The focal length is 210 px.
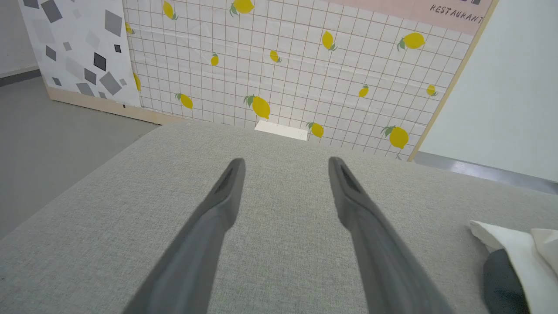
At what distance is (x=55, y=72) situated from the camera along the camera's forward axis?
3.346 ft

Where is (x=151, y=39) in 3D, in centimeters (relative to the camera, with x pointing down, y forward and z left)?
(-45.3, 86.5, 51.8)

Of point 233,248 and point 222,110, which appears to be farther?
point 222,110

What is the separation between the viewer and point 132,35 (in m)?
0.867

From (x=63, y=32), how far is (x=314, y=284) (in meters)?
1.372

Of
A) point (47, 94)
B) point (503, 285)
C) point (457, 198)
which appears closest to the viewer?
point (503, 285)

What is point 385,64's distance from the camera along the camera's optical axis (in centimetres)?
77.7

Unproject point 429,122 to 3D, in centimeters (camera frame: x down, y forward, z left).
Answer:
(-10.8, 85.2, -61.4)

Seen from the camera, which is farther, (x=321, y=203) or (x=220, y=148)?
(x=220, y=148)

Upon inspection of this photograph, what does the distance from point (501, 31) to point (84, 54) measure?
5.868 feet

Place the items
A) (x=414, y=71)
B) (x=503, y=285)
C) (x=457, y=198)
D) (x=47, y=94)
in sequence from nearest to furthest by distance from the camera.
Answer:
(x=503, y=285) → (x=457, y=198) → (x=414, y=71) → (x=47, y=94)

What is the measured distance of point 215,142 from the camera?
37.5 cm

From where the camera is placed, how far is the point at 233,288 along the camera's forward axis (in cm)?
18.0

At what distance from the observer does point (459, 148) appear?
107.8 centimetres

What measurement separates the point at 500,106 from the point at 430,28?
607 millimetres

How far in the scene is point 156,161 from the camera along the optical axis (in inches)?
12.21

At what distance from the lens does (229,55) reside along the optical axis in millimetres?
854

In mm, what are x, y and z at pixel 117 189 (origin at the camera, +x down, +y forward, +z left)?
(49, 255, 195)

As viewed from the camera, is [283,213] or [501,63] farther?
[501,63]

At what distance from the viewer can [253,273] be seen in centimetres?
19.2

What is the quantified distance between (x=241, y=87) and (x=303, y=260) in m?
0.817

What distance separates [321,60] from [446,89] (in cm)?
47.9

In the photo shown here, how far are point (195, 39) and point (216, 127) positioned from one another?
603 mm
